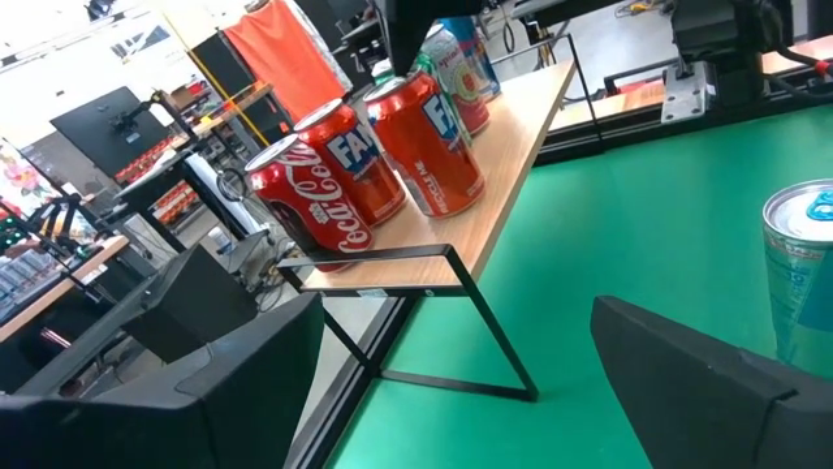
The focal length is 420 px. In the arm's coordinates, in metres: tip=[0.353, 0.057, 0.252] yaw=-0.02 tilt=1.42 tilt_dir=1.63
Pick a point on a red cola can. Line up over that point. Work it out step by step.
Red cola can: at (331, 130)
Going straight down, the gripper lands: below the picture
Error right in the picture ≈ -0.096 m
Error up in the picture ≈ 0.293 m
Picture right, in the arm's axes = (cos(yaw), sin(yaw)) = (cos(-0.02), sin(-0.02)) = (1.000, -0.020)
Picture up, in the arm's axes = (-sin(yaw), cos(yaw)) = (0.020, 1.000)
Move = error right × picture right + error up × picture up = -0.096 × (1.000, -0.020) + 0.293 × (0.020, 1.000) = (-0.090, 0.295) m
Target = tip + move = (0.353, 0.057) + (-0.090, 0.295) = (0.263, 0.352) m
Length of the move = √((-0.090)² + 0.295²) = 0.308 m
Already lined up (within 0.02 m)? 0.308 ≥ 0.02, so no
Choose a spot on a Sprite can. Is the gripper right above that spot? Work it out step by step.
Sprite can: at (799, 207)
Going straight down, the gripper lands: below the picture
Error right in the picture ≈ 0.165 m
Error up in the picture ≈ 0.121 m
Picture right, in the arm's axes = (cos(yaw), sin(yaw)) = (cos(-0.02), sin(-0.02)) = (1.000, -0.020)
Picture up, in the arm's axes = (-sin(yaw), cos(yaw)) = (0.020, 1.000)
Move = error right × picture right + error up × picture up = 0.165 × (1.000, -0.020) + 0.121 × (0.020, 1.000) = (0.167, 0.118) m
Target = tip + move = (0.353, 0.057) + (0.167, 0.118) = (0.520, 0.175) m
Length of the move = √(0.167² + 0.118²) = 0.204 m
Lined up (within 0.02 m)? 0.204 ≥ 0.02, so no
